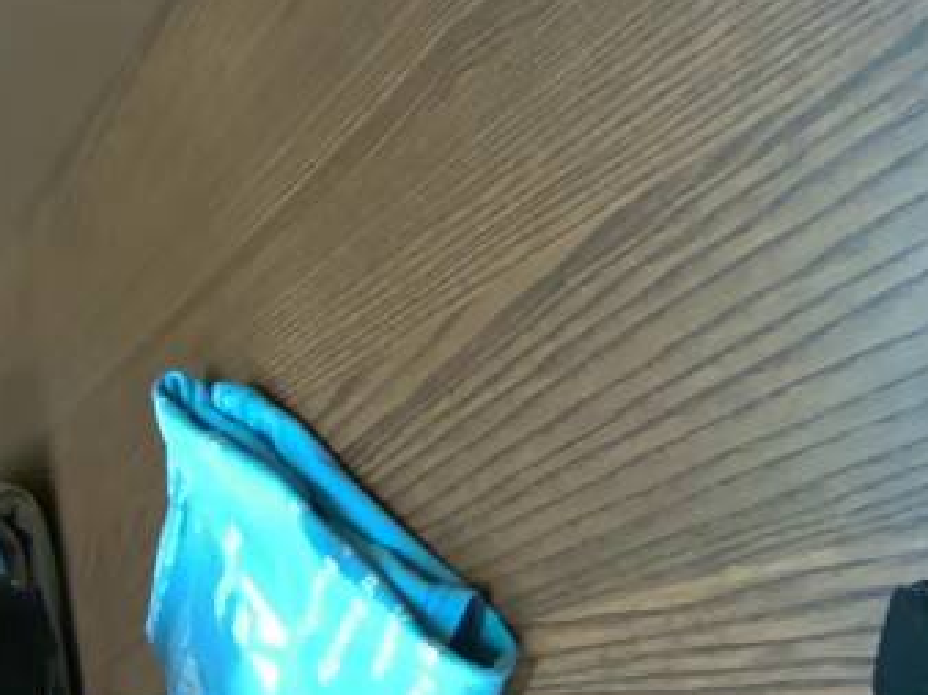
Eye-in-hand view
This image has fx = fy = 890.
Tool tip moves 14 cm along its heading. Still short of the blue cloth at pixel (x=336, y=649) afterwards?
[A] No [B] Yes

B

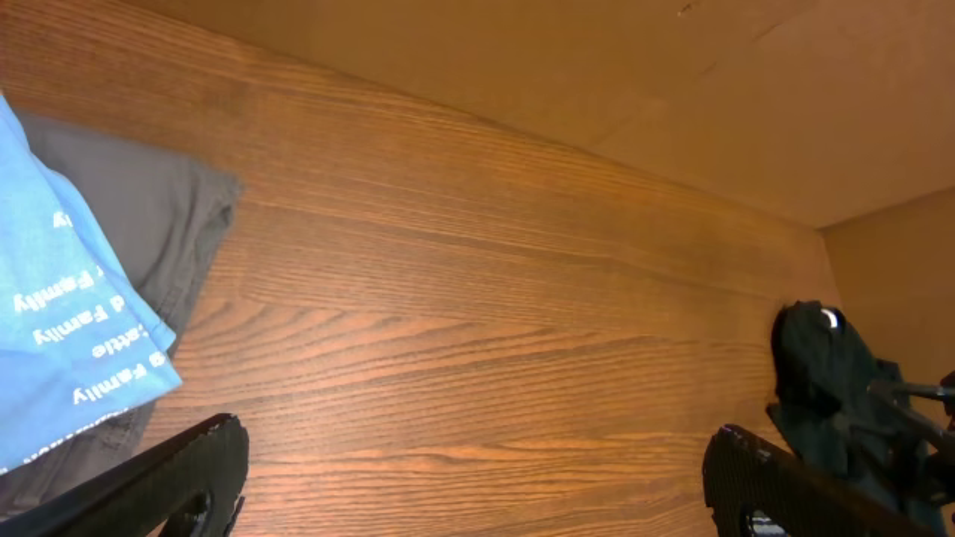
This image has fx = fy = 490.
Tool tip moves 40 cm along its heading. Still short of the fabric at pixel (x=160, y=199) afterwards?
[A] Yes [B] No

B

